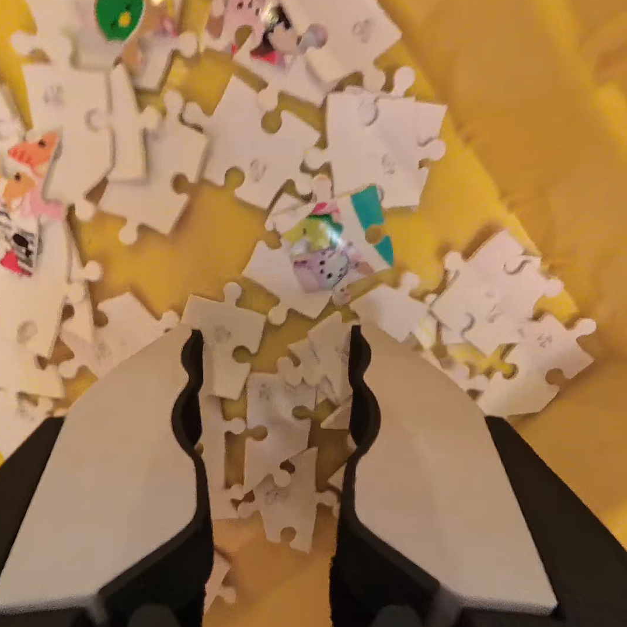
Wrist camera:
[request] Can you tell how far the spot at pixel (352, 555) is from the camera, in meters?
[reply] It's roughly 0.069 m from the lens.
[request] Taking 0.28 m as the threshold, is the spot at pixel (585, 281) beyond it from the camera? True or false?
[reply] false
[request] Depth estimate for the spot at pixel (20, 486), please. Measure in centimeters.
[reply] Looks like 7.1 cm.
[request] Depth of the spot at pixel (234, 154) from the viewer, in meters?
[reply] Its depth is about 0.135 m.
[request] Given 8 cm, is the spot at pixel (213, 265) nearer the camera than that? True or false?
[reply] false
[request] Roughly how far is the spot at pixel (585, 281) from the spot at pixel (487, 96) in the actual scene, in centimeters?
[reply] They're about 5.8 cm apart.
